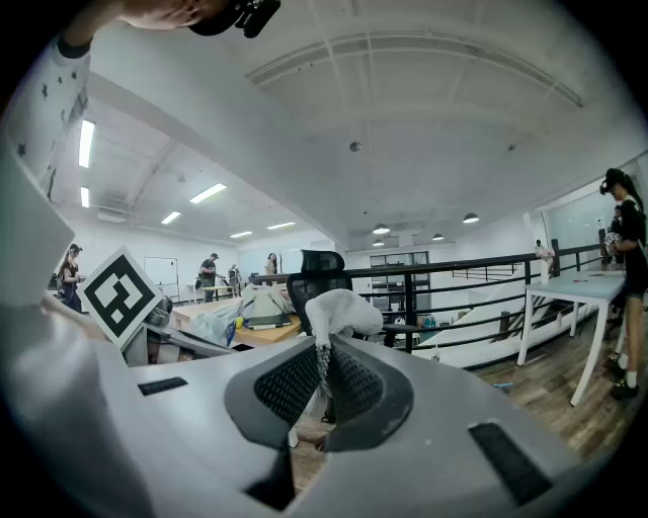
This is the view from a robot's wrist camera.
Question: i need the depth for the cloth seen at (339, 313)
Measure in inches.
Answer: 4.6 inches

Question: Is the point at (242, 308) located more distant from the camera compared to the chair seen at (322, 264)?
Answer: nope

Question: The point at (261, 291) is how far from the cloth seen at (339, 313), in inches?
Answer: 32.7 inches

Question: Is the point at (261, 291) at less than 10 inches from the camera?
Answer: nope

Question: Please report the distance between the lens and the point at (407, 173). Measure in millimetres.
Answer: 3247 millimetres

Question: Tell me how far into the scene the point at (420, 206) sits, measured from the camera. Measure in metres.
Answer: 4.656 metres

